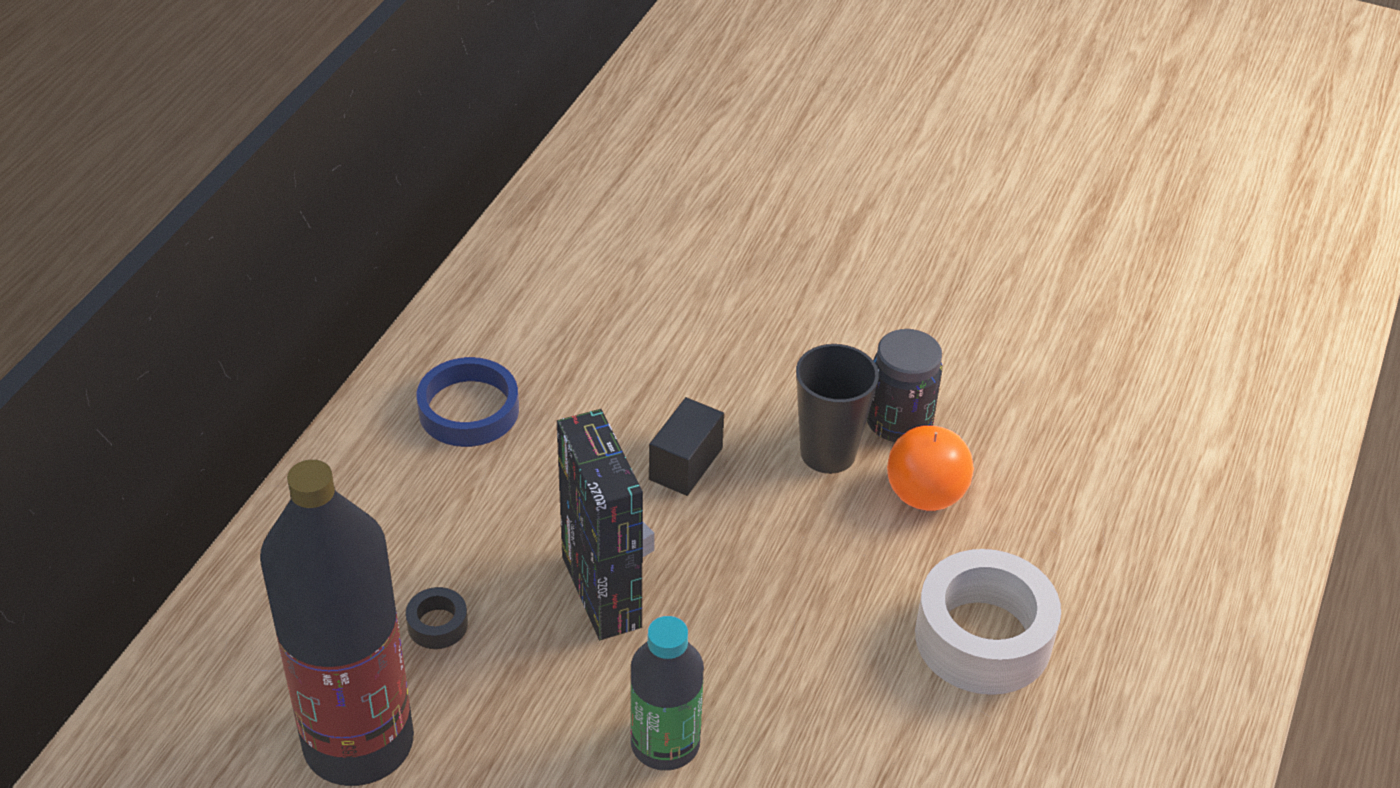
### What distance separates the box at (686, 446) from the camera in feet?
Measured from the camera, the box at (686, 446) is 5.4 feet away.

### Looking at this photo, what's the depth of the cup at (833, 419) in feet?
The distance from the camera to the cup at (833, 419) is 5.3 feet.

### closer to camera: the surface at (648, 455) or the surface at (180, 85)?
Weighing the surface at (648, 455) against the surface at (180, 85) for camera distance, the nearer is the surface at (648, 455).

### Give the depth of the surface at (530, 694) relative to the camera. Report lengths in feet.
The depth of the surface at (530, 694) is 4.9 feet.

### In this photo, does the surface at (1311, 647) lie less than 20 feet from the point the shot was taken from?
yes

